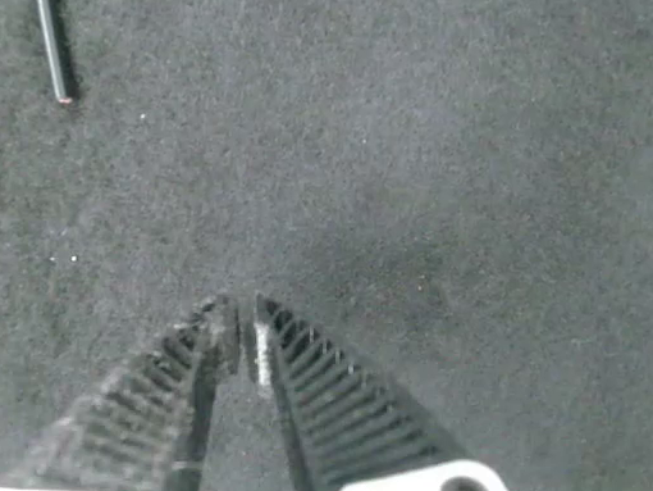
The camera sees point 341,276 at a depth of 6.4 in.
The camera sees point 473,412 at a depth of 6.9 in.
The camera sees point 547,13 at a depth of 6.5 in.
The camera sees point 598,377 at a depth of 7.2 in.
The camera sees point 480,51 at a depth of 6.4 in.
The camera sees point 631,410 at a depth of 7.3 in.
